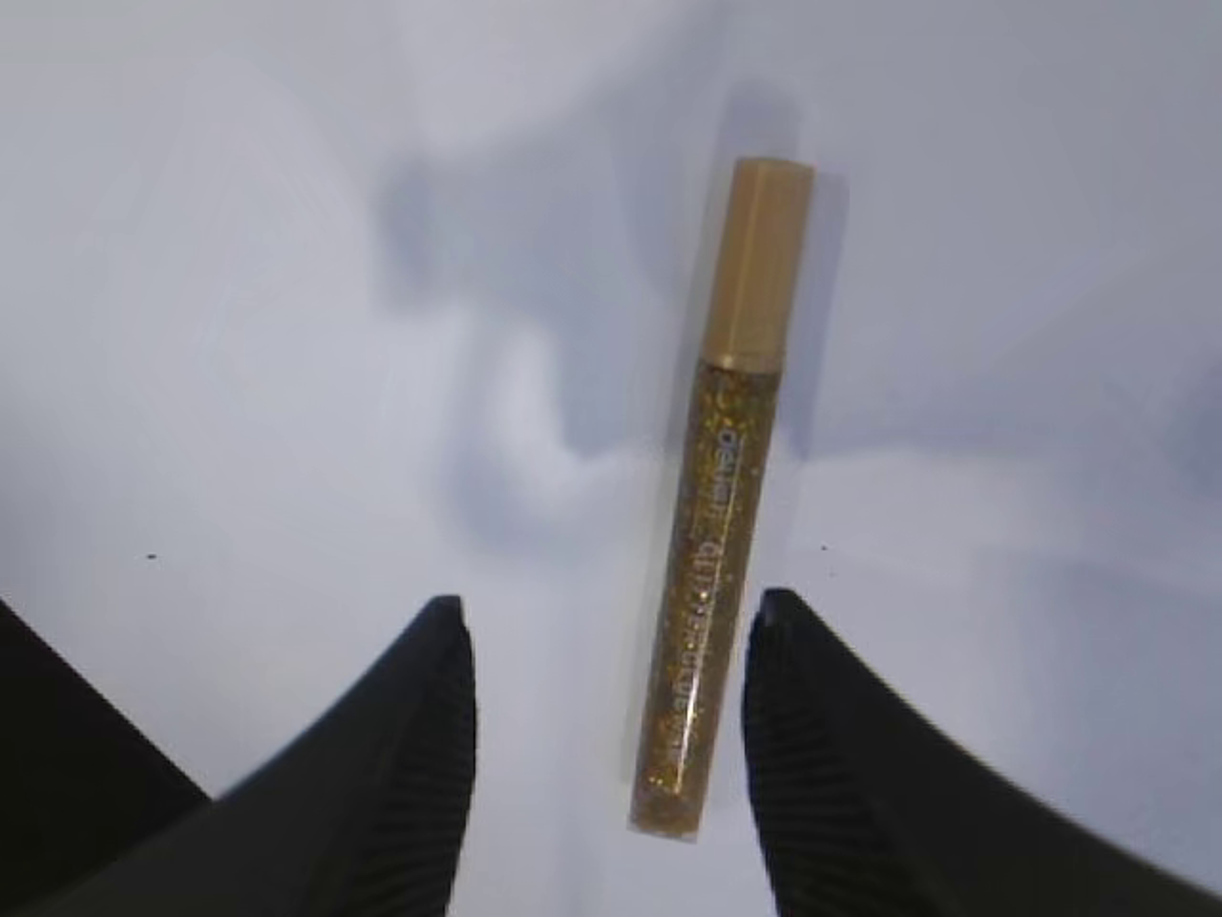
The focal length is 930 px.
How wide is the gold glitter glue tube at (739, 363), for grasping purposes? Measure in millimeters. 13 millimeters.
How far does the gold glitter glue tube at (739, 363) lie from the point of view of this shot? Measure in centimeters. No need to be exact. 15 centimeters.
